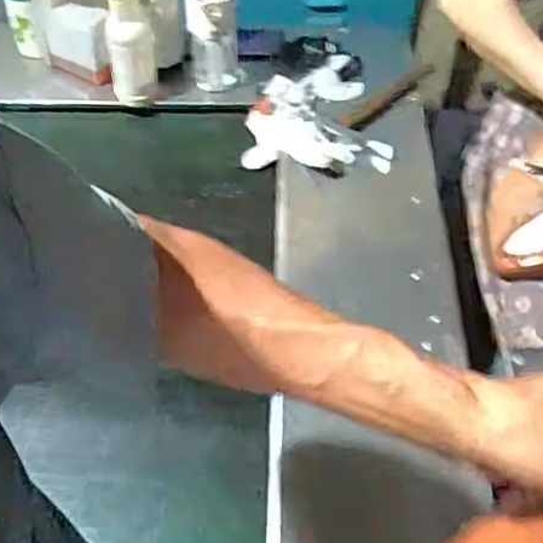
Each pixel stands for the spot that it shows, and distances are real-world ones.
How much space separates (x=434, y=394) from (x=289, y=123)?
0.670 meters

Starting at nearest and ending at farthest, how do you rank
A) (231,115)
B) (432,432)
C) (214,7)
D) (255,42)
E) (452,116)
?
1. (432,432)
2. (214,7)
3. (231,115)
4. (255,42)
5. (452,116)

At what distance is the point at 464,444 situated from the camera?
1.308 feet

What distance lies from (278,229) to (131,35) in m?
0.350

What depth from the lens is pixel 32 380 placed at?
2.411ft

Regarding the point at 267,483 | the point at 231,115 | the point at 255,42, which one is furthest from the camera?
the point at 255,42

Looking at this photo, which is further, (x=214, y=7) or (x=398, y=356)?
(x=214, y=7)

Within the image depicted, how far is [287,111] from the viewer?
3.391ft

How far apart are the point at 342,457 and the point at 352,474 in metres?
0.019

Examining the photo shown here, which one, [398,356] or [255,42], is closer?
[398,356]

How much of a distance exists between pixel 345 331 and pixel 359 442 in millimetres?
345

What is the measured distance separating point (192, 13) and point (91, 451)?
1.977 ft

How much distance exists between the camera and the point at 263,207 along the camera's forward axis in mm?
1018

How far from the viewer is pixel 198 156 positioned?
101.4 cm

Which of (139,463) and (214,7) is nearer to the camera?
(139,463)

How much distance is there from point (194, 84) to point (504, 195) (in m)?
0.491

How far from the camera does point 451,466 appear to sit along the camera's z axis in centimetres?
71.6

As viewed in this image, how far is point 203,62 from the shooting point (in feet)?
3.520

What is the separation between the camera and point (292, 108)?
1.040 metres

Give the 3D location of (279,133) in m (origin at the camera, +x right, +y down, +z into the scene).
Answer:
(0.011, -0.200, 0.999)

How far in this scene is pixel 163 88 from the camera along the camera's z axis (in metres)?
1.046

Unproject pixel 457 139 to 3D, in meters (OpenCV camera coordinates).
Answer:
(0.381, -0.275, 1.465)

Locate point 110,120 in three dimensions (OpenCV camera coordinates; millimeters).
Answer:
(-247, -232, 1037)
